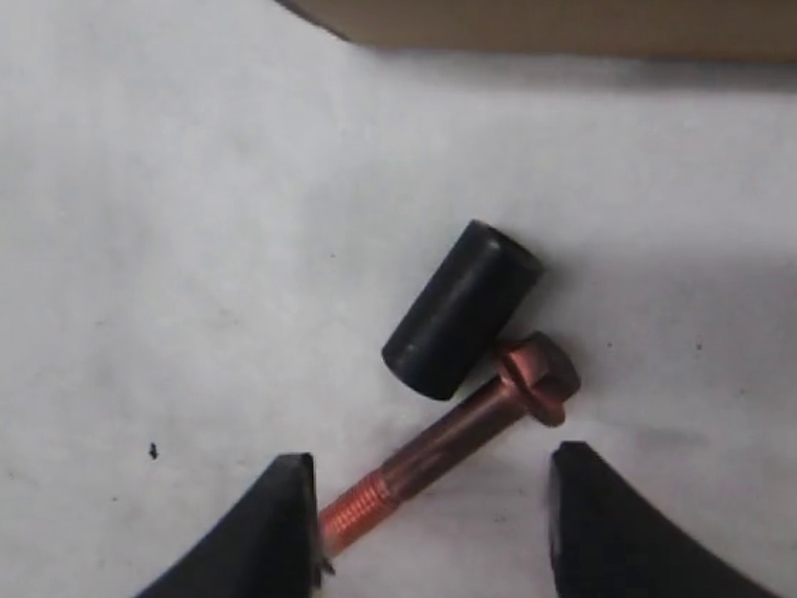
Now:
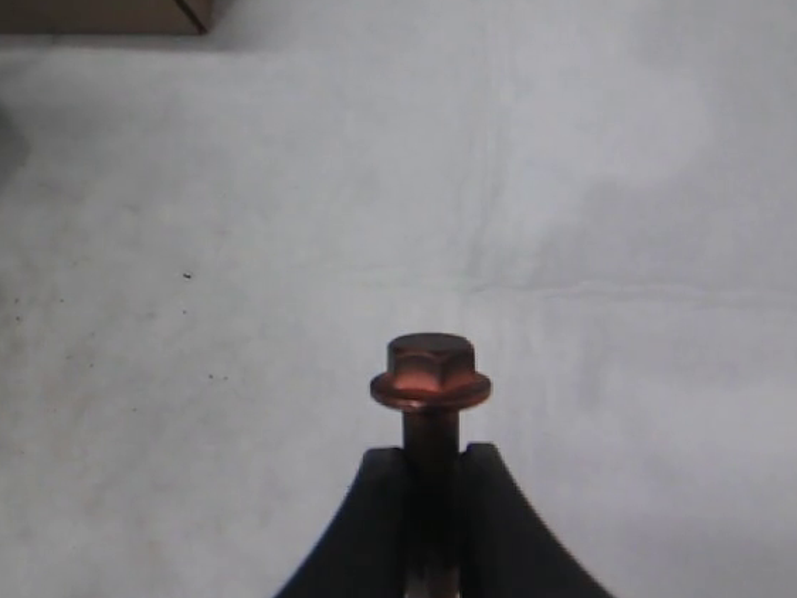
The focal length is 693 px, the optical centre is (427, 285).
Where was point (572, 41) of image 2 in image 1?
out of view
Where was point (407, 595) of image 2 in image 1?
on the gripper
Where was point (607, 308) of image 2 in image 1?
out of view
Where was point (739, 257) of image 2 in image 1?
out of view
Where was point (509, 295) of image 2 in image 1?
out of view
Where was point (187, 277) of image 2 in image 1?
out of view
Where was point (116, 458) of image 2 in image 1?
out of view
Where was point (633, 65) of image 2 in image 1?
out of view
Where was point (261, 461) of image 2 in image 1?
out of view
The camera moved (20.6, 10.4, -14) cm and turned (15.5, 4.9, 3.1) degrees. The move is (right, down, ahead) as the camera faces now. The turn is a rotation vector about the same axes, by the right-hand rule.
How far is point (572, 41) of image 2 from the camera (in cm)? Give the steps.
Same point in image 1: out of view, so can't triangulate
Depth ≈ 26.4 cm
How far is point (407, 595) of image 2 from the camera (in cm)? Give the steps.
Same point in image 1: it moves with the camera, so can't triangulate
Depth ≈ 10.4 cm
